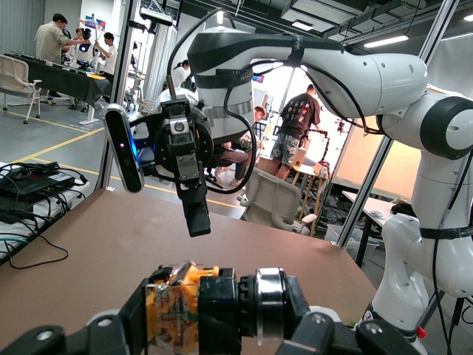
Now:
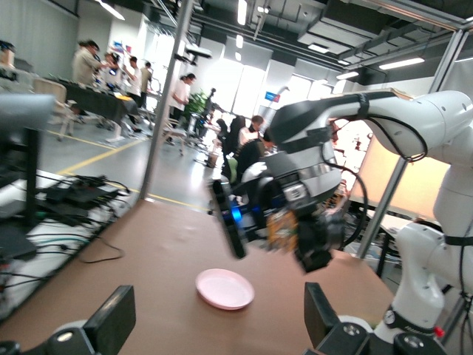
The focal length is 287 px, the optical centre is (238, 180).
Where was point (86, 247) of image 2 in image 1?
[22, 249]
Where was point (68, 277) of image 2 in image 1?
out of view
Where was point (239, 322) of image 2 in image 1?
hidden
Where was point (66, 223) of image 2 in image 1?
[1, 220]
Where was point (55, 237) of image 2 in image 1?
out of view
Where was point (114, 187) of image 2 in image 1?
[67, 175]
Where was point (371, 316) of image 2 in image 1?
[349, 313]
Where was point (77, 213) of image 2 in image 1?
[15, 208]
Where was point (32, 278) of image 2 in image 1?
out of view
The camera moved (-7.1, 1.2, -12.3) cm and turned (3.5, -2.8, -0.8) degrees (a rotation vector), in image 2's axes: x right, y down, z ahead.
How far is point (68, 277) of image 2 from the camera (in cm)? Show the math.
In image 1: out of view, so can't triangulate
Depth ≈ 78.5 cm
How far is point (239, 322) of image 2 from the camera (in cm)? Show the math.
In image 1: hidden, so can't triangulate
Depth ≈ 81.0 cm
